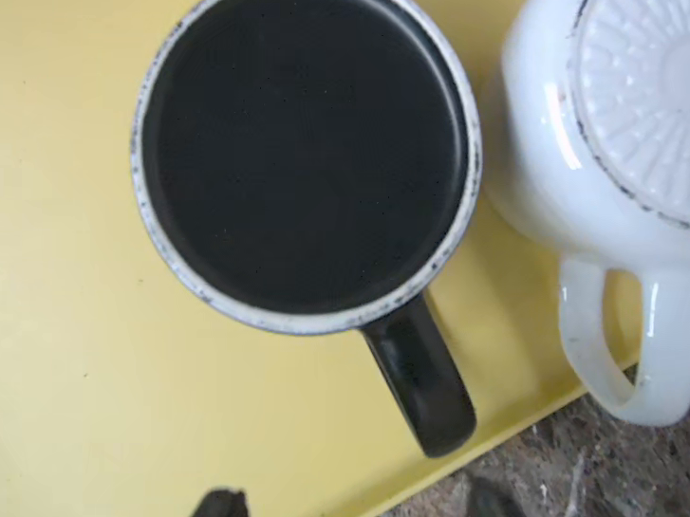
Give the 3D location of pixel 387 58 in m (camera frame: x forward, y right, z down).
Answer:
(0.143, 0.010, -0.044)

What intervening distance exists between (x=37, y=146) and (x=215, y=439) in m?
0.12

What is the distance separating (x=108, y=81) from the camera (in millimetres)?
233

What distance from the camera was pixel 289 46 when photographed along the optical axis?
142 mm

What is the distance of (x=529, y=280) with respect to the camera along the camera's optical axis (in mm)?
240

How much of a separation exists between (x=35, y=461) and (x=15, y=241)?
72 mm

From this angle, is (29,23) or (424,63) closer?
(424,63)

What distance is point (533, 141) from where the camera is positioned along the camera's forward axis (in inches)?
6.32

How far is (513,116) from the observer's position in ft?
0.54

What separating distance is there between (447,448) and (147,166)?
9.9 centimetres

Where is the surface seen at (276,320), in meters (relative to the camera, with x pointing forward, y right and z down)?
(0.142, -0.015, 0.011)

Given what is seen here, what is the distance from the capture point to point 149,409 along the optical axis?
23.6cm

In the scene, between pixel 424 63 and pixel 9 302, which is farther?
pixel 9 302

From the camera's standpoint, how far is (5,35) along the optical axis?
0.757 ft

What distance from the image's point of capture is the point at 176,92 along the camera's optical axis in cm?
14.1

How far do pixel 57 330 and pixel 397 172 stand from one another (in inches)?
5.95

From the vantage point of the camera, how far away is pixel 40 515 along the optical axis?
0.772 feet

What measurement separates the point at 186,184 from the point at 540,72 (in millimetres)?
90

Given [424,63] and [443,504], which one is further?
[443,504]

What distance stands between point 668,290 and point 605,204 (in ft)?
0.09

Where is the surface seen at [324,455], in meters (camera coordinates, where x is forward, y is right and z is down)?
(0.239, -0.007, 0.063)
